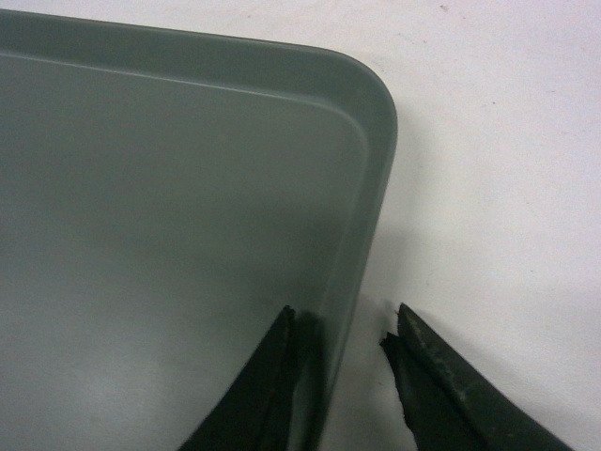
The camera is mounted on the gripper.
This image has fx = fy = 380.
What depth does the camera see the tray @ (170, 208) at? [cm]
12.3 cm
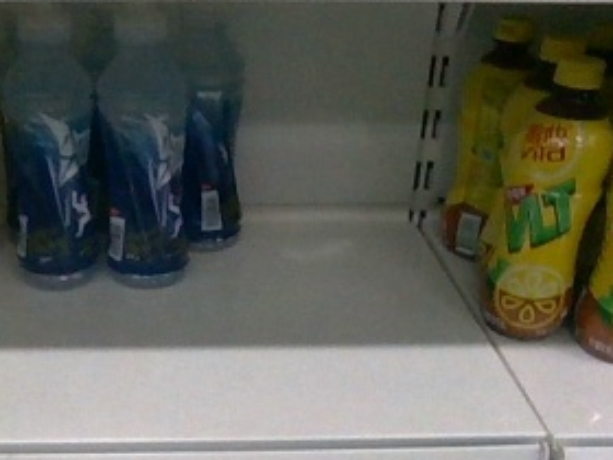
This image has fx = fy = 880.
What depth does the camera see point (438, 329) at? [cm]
68.8 cm
